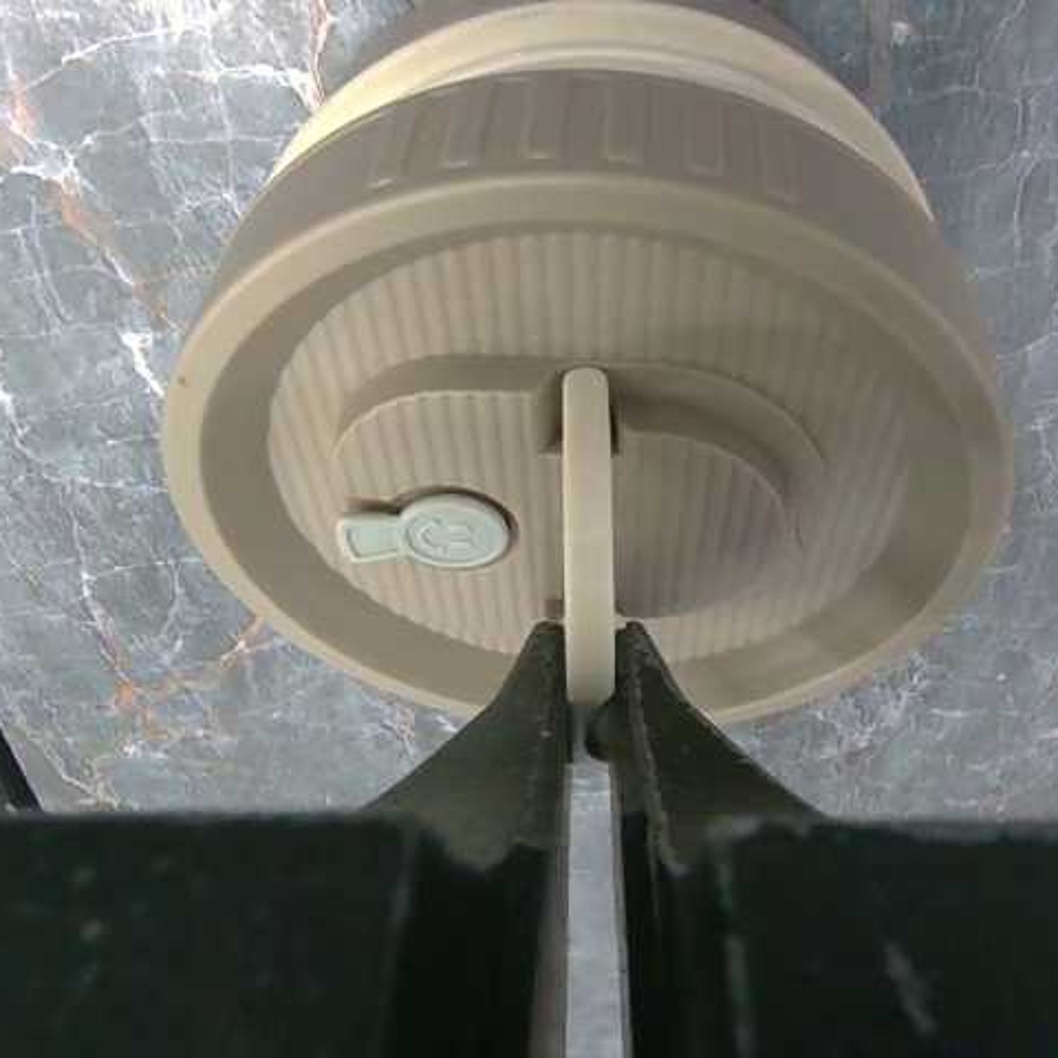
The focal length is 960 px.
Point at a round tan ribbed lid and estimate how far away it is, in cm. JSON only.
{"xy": [547, 221], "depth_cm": 10.1}
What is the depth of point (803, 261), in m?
0.103
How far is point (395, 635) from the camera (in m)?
0.161
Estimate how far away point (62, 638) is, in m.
0.260
